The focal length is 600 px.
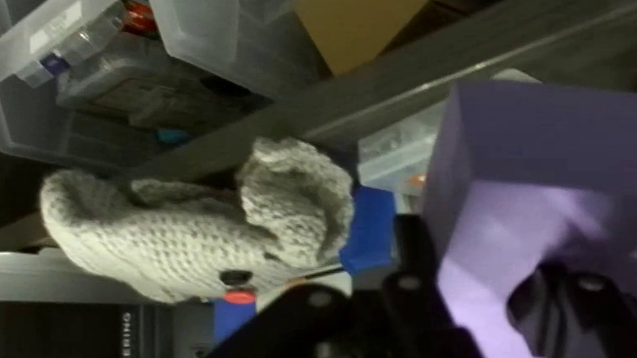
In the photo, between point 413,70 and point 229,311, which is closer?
point 413,70

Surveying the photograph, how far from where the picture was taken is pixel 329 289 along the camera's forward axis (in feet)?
0.401

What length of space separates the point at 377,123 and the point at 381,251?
0.333 ft

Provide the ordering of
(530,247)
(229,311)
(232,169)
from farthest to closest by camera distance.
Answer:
(229,311), (232,169), (530,247)

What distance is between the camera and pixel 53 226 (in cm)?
35.8

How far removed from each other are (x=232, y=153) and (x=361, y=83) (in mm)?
90

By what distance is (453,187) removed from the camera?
13.2 centimetres

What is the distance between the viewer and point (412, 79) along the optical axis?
26.7 cm

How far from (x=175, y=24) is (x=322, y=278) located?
23.2cm

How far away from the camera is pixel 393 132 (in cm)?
29.4

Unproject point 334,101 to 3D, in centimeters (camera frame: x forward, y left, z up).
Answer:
(29.5, -0.8, 3.8)

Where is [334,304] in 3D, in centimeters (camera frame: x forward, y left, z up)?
(11.8, -0.3, -2.5)

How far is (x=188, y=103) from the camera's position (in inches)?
27.28

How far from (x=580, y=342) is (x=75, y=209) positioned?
0.310 m

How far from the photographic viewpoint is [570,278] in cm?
12.8

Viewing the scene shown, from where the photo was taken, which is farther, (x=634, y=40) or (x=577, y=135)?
(x=634, y=40)

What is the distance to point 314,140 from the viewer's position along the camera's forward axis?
30.9cm

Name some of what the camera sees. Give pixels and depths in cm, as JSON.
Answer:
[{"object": "purple box", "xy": [619, 141], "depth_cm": 12.8}]
